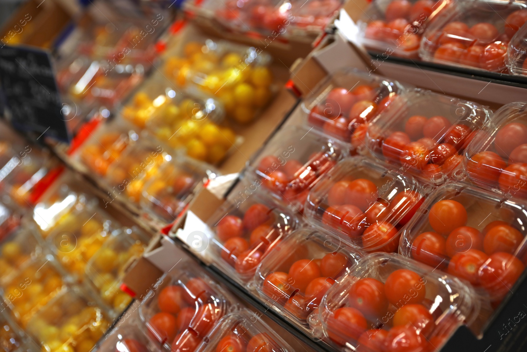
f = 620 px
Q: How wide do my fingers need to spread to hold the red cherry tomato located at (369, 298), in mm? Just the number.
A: 32
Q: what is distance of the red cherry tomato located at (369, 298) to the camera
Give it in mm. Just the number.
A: 529
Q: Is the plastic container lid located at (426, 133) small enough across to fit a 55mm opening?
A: no
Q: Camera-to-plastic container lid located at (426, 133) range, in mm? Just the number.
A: 604
